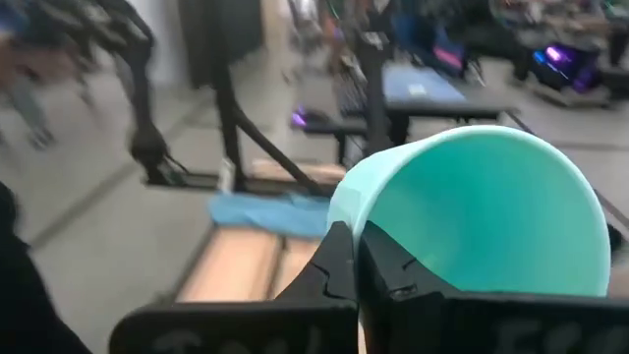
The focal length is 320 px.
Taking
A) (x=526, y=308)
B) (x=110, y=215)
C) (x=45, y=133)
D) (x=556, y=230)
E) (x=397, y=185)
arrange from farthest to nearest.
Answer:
(x=45, y=133) > (x=110, y=215) > (x=397, y=185) > (x=556, y=230) > (x=526, y=308)

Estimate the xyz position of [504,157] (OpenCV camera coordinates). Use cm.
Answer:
(7.3, -0.8, 12.3)

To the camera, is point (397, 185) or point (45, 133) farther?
point (45, 133)

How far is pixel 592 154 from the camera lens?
288.8cm

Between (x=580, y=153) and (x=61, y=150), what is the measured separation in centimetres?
470.7

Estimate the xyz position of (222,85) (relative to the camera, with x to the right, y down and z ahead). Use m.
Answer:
(-0.210, -0.210, 0.713)

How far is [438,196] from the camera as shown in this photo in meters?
0.153

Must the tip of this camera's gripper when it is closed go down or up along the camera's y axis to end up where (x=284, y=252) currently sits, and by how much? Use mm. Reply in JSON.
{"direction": "down", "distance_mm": 141}

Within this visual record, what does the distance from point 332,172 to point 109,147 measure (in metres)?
2.791

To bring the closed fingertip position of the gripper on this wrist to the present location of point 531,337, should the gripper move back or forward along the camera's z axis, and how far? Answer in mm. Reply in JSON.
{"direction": "back", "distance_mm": 72}

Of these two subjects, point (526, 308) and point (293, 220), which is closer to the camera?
point (526, 308)

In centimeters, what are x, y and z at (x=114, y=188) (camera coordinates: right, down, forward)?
(-152.4, 7.1, 239.4)

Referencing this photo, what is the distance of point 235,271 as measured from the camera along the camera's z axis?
65.0cm

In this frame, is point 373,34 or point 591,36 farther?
point 591,36

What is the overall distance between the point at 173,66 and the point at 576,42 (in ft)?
16.743

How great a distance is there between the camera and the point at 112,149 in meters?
2.884

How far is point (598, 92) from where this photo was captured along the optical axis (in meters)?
3.866

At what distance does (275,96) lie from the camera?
13.551 ft

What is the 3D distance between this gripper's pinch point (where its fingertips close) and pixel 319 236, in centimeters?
62.9

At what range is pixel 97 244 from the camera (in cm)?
191.5

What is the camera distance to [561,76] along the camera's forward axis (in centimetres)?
395.9

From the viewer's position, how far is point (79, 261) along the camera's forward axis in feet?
5.915

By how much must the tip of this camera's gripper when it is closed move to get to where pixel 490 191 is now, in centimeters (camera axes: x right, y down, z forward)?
(6.5, -1.3, 2.8)

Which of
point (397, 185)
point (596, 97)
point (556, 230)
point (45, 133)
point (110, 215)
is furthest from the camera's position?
point (596, 97)

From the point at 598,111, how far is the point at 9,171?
19.618 feet

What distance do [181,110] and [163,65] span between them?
93.3cm

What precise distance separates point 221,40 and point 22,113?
10.056 feet
